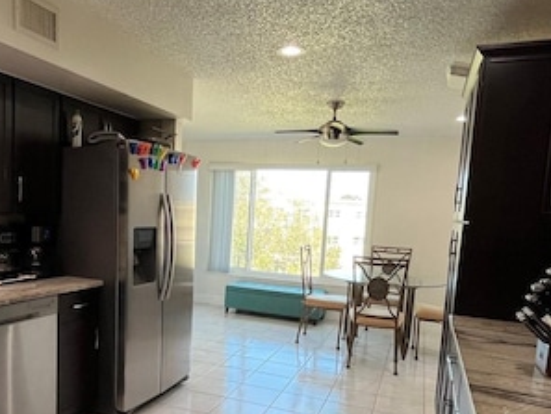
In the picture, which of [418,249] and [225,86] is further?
[418,249]

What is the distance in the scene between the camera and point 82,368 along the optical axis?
112 inches

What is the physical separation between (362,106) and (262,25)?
7.36 ft

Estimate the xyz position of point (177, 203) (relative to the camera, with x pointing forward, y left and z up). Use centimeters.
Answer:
(340, 72, 1)

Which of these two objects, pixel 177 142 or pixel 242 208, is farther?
pixel 242 208

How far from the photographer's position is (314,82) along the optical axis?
4036 mm

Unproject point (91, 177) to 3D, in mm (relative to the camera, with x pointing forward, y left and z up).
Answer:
(2963, 1167, 173)

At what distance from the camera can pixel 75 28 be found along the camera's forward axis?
2.59 meters

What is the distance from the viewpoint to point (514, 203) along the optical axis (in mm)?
2574

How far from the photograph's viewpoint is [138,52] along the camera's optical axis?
3.16 meters

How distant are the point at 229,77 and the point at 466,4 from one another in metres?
1.76

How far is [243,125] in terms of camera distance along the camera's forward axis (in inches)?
235

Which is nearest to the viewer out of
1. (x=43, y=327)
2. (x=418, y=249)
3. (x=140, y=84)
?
(x=43, y=327)

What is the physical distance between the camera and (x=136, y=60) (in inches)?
124

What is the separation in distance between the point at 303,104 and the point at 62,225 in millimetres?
2618

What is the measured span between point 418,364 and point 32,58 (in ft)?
13.7

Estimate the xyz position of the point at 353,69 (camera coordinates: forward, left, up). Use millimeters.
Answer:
(3697, -501, 927)

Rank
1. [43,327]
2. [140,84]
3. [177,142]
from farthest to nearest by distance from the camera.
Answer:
[177,142] → [140,84] → [43,327]

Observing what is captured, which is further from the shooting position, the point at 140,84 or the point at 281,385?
the point at 281,385

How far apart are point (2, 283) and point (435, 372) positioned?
3769 mm

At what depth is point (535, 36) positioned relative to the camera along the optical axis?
3099 mm

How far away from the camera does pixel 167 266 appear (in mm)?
3240

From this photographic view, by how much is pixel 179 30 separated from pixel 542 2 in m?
1.83
